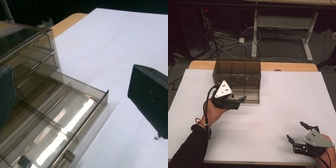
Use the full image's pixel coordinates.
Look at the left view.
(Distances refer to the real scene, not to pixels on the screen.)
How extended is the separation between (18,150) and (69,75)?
0.159 m

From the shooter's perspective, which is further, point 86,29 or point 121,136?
point 86,29

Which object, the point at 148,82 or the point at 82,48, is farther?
the point at 82,48

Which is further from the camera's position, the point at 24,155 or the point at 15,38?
the point at 15,38

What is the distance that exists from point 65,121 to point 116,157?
8.2cm

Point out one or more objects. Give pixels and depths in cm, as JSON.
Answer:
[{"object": "open drawer", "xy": [63, 115], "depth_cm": 22.7}]

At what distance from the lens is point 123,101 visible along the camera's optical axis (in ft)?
0.790

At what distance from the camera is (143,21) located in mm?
443

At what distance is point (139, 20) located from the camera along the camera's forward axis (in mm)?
451

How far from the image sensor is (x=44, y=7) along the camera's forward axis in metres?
1.795

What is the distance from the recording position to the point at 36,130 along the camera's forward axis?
21.0 centimetres

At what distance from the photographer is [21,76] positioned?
0.190 metres

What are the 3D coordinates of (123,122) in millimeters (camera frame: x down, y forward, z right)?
(52, 216, 53)

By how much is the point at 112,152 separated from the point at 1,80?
158mm

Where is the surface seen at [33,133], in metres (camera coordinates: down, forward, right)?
(0.070, 0.207, -0.072)

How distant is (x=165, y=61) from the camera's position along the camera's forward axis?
0.305 metres

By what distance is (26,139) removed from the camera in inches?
7.89

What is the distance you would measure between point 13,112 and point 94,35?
0.285m
